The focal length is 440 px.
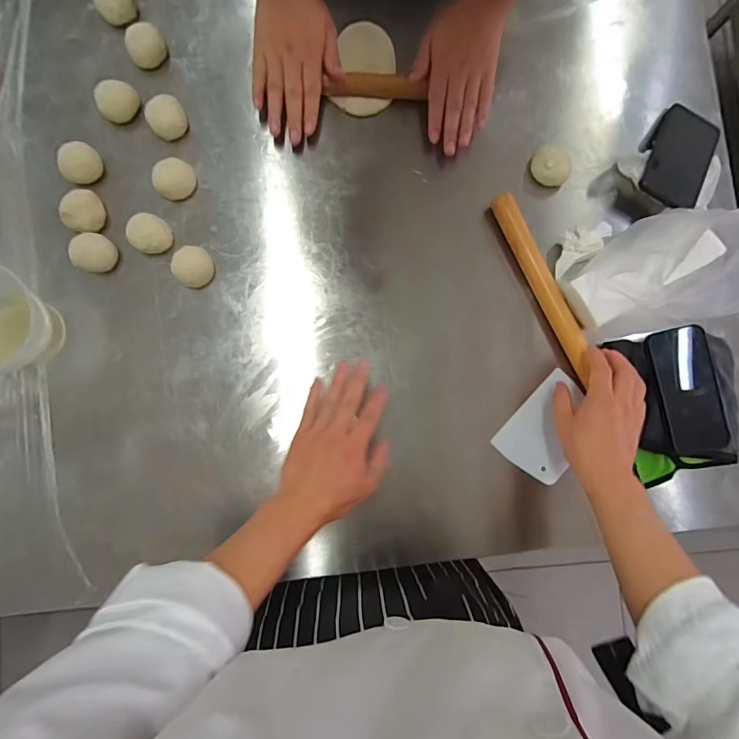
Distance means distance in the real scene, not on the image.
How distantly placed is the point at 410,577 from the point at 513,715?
1.024 feet

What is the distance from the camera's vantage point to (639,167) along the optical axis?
22.74 inches

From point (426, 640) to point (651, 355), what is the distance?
16.92 inches

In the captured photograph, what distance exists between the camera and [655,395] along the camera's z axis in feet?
1.76

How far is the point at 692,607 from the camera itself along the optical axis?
350 millimetres

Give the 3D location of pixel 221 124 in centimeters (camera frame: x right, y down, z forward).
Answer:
(-18.8, -30.9, 55.6)

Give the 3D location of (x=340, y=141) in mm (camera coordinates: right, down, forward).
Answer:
(-38, -294, 570)

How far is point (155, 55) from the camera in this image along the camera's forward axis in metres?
0.55

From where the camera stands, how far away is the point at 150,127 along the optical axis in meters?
0.53

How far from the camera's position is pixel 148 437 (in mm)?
506

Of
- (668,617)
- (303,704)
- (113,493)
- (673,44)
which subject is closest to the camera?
(303,704)

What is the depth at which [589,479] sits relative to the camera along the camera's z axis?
45.5 centimetres

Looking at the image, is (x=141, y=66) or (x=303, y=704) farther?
(x=141, y=66)

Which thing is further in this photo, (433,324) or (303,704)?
(433,324)

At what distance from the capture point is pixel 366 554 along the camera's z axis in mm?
582

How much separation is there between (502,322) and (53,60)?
0.65m

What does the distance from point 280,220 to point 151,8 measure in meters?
0.33

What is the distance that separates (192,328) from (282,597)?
35.3 centimetres

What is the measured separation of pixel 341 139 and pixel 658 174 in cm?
40.8

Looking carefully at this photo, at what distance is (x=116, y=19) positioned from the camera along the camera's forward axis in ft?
1.81

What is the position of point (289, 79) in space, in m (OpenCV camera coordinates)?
(-0.095, -0.342, 0.522)

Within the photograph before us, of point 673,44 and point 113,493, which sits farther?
point 673,44

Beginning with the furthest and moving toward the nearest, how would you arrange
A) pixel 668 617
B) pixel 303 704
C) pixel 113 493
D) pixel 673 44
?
pixel 673 44 → pixel 113 493 → pixel 668 617 → pixel 303 704
